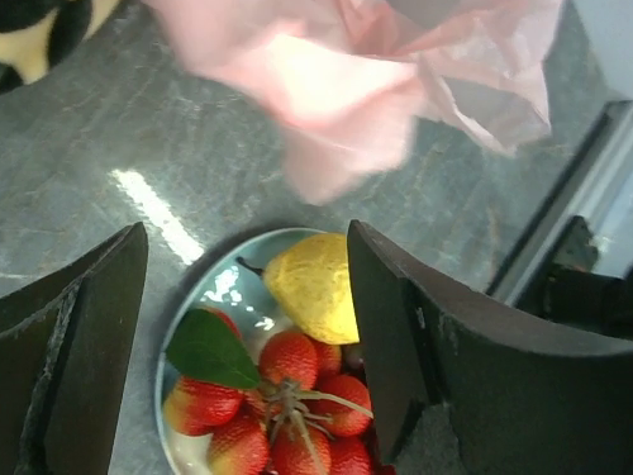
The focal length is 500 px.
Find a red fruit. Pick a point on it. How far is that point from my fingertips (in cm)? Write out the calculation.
Where the fingertips would meet: at (246, 235), depth ≈ 14.9 cm
Red fruit: at (288, 355), depth ≈ 31.0 cm
Ahead = object depth − fingertip depth = 31.0 − 14.9 = 16.1 cm
Right of the fingertips ≈ 2.4 cm
Down from the fingertips ≈ 9.5 cm
Total distance = √(ahead² + right² + down²) = √(16.1² + 2.4² + 9.5²) = 18.8 cm
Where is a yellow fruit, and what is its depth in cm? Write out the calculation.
Location: (308, 279)
Edge pixels: (302, 241), (314, 338)
Apparent span = √((314 − 302)² + (338 − 241)²) = 98 px
True span ≈ 6.3 cm
Distance from the camera = focal length × true span / apparent span = 500 × 6.3 / 98 = 32.1 cm
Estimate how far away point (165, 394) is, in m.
0.321
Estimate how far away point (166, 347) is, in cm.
31.5
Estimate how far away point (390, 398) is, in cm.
10.7
